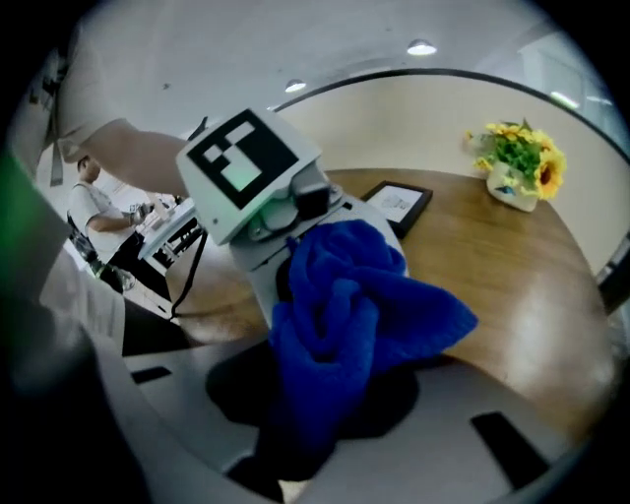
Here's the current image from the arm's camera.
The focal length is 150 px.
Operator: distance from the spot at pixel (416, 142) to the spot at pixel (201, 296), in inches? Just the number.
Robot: 24.0
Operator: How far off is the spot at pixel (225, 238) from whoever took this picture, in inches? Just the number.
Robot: 3.2
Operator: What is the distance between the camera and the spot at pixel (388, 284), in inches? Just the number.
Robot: 3.2
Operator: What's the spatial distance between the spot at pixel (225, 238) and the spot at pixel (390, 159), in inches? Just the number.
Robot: 18.6
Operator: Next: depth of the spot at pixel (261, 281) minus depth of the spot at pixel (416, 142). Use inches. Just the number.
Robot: -7.0
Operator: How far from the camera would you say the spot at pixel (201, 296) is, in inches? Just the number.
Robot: 9.0
